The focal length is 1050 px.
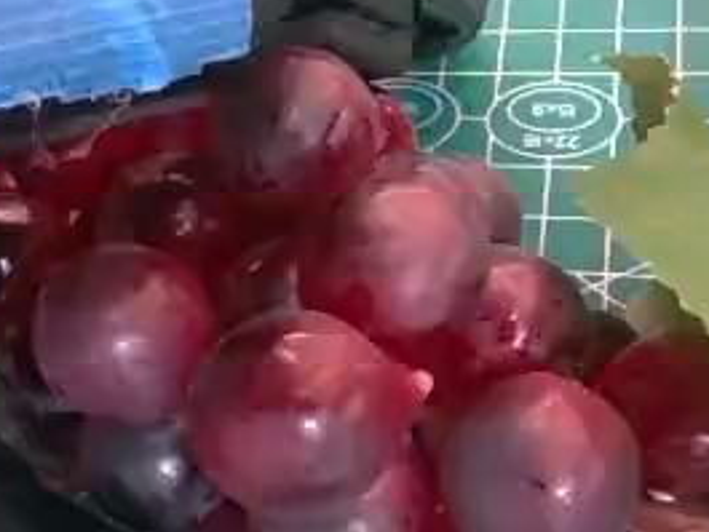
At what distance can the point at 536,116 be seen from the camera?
0.179m

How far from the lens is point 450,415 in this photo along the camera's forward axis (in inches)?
3.85

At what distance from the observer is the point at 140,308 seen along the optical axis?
0.307ft

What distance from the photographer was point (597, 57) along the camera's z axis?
18.4cm

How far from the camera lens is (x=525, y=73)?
0.184 metres

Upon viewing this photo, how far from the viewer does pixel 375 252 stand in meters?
0.092
